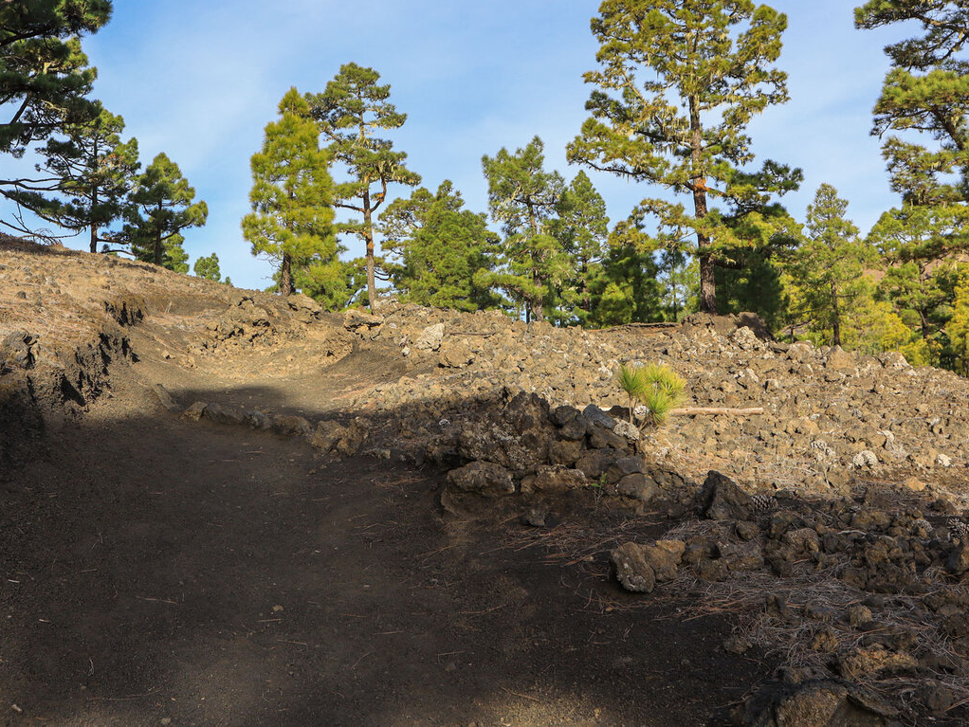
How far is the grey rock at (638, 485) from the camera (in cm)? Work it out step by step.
Opposite edges: (619, 480), (657, 492)
Physical size ≈ 35.5 cm
Size in the image = √((657 − 619)² + (492 − 480)²) = 40 px
Focal length ≈ 650 px
Depth = focal length × physical size ÷ size in the image = 650 × 35.5 ÷ 40 = 576.9 cm
